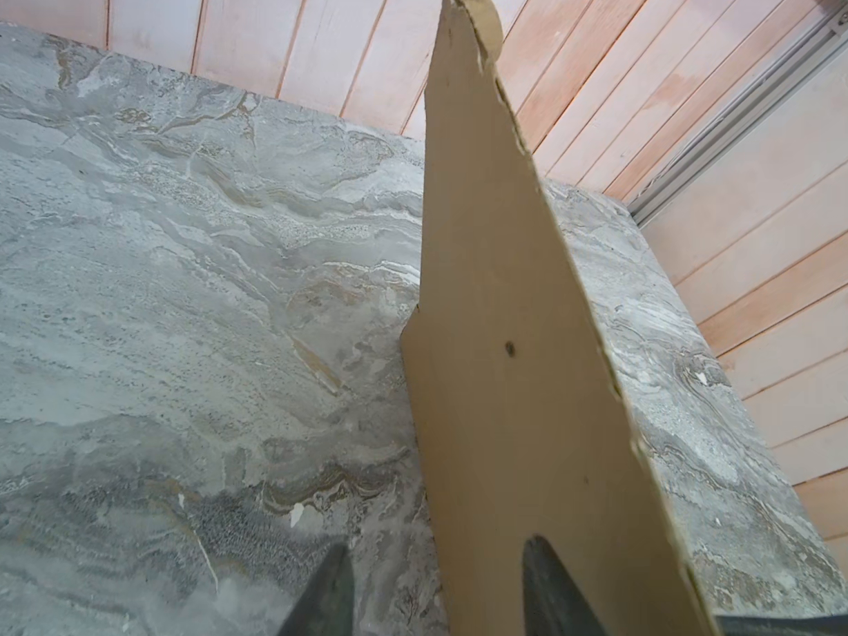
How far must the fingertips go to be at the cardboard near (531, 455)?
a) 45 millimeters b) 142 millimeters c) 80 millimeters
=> a) 45 millimeters
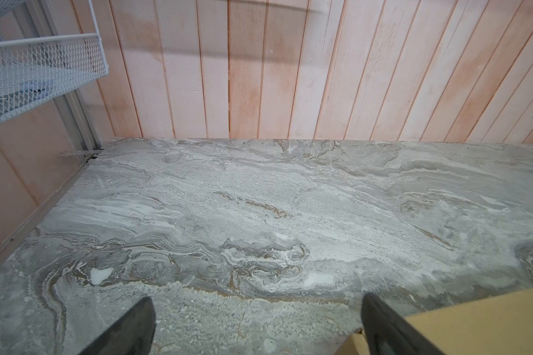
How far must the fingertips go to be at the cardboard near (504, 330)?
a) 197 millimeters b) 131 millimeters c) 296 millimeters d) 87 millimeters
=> a) 197 millimeters
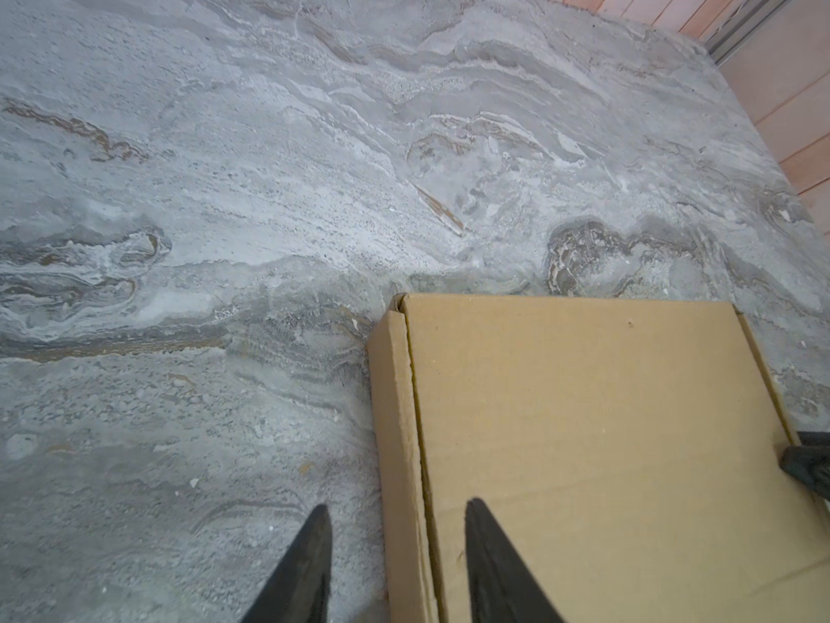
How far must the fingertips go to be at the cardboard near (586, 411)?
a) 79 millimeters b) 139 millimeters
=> b) 139 millimeters
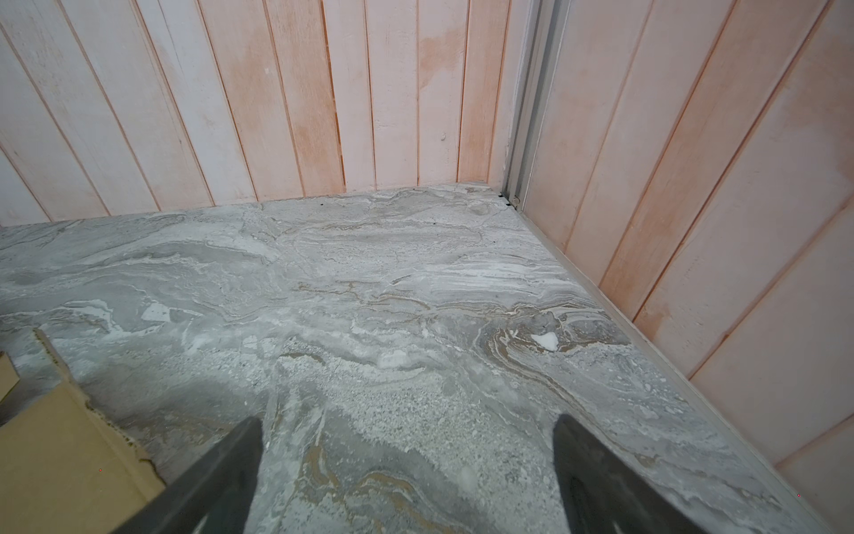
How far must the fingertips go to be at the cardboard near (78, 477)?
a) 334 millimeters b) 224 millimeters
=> b) 224 millimeters
